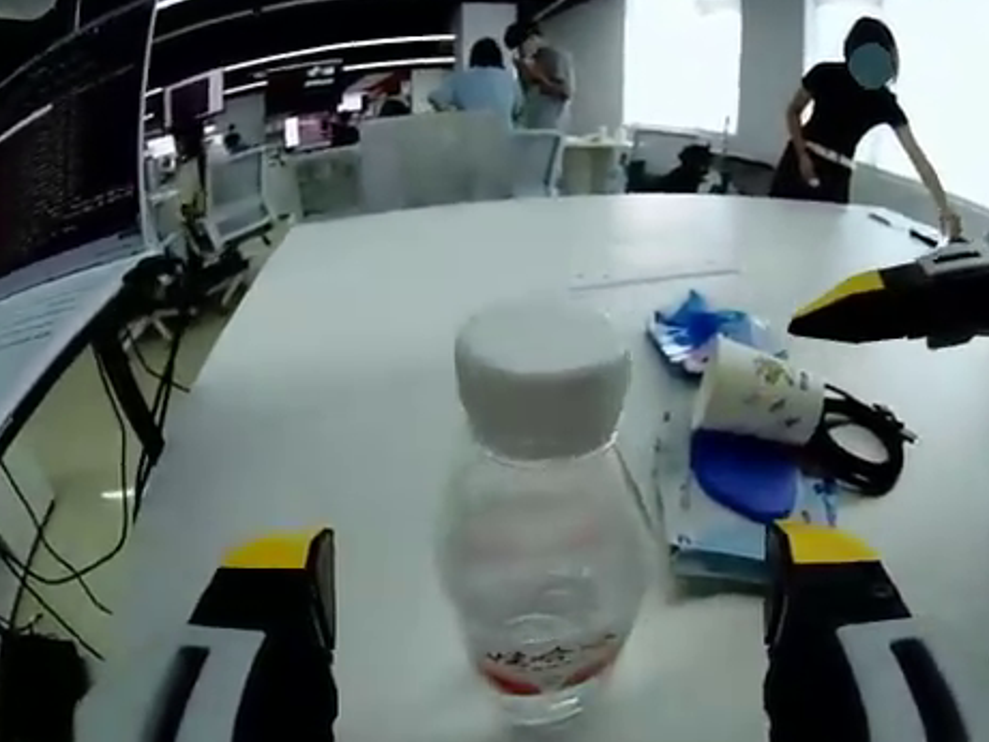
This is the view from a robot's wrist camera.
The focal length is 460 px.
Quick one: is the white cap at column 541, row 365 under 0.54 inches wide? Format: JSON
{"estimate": false}
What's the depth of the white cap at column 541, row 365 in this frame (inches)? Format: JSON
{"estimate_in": 3}
